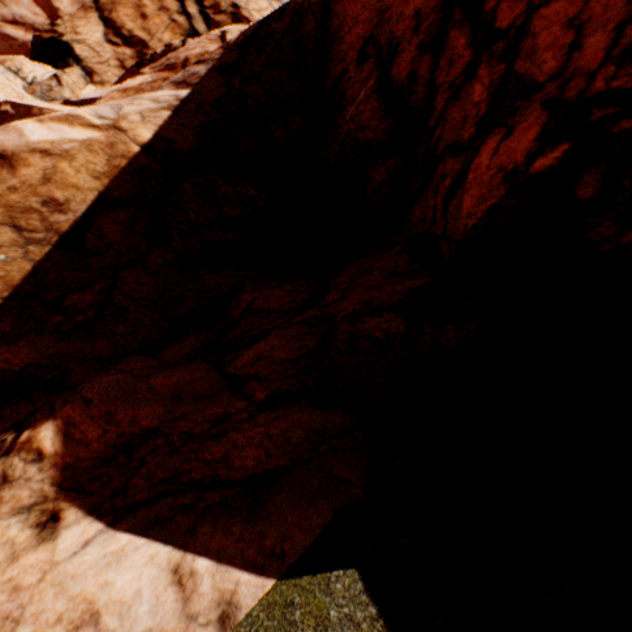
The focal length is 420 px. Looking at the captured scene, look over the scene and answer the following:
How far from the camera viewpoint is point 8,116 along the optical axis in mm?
12692

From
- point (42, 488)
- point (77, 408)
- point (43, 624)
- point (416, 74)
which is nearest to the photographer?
point (43, 624)

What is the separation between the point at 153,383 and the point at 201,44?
12784 millimetres

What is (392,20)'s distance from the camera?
887 cm

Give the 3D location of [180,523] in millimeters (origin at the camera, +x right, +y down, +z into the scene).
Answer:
(-1447, 2182, 4404)

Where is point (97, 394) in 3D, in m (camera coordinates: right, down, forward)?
(-2.89, 1.02, 5.32)

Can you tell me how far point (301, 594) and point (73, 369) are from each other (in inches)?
202

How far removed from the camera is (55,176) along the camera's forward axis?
287 inches

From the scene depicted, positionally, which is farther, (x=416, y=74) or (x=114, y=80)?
(x=114, y=80)

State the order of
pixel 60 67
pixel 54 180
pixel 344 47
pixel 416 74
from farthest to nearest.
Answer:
pixel 60 67, pixel 344 47, pixel 416 74, pixel 54 180

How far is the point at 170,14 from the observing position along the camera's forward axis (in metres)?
29.1

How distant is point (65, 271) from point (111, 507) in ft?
15.8

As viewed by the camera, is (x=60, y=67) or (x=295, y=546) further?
(x=60, y=67)

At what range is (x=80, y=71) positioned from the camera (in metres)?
26.5

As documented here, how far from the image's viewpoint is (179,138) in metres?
8.79

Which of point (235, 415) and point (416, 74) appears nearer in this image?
point (235, 415)

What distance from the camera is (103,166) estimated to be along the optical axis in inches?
307

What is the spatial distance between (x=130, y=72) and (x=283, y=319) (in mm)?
14935

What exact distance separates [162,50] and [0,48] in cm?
2033

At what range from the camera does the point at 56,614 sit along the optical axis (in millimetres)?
3804

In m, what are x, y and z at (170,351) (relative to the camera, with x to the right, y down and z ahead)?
(-2.43, 0.57, 6.77)

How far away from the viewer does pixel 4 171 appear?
23.1 feet

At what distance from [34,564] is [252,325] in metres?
4.01
